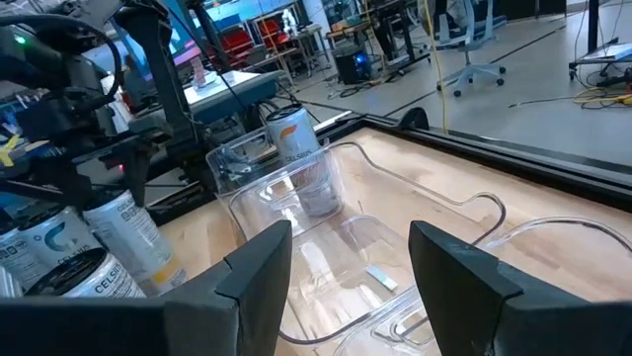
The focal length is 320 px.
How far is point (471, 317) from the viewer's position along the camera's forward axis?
0.07 m

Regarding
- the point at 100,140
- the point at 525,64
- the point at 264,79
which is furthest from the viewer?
the point at 525,64

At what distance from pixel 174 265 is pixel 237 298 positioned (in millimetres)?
414

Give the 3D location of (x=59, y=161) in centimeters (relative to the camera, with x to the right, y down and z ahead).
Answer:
(-29.8, -2.2, 36.4)

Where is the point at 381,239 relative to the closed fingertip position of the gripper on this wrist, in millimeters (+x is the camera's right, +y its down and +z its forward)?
(63, 52, 277)

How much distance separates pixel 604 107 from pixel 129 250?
2.88 meters

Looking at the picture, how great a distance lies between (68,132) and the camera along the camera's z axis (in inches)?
13.45

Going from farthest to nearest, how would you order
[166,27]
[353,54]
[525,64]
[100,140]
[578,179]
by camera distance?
[353,54]
[525,64]
[166,27]
[100,140]
[578,179]

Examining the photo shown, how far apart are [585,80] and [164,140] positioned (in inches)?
131.29

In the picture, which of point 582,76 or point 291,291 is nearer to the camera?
point 291,291

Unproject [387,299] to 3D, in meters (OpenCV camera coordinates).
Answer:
(0.064, 0.113, 0.306)

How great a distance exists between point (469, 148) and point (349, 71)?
4.59 metres

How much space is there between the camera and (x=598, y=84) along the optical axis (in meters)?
2.47

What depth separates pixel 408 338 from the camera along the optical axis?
264mm

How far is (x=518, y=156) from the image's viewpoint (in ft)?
1.36

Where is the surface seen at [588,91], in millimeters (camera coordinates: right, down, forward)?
(2053, -686, 2440)

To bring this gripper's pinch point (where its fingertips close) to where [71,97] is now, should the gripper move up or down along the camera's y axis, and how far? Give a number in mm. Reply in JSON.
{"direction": "up", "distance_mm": 109}

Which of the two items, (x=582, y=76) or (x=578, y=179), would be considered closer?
(x=578, y=179)

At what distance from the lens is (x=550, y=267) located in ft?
0.91

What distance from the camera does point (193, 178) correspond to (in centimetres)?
68.7

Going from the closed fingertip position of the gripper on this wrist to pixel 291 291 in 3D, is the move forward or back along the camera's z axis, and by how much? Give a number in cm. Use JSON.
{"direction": "forward", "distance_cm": 25.1}

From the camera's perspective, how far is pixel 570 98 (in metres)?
2.45

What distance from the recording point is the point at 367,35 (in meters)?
4.82

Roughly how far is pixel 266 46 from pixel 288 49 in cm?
35.2

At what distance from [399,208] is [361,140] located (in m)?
0.29

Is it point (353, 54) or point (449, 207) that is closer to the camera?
point (449, 207)

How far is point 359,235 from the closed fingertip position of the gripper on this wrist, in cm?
30.6
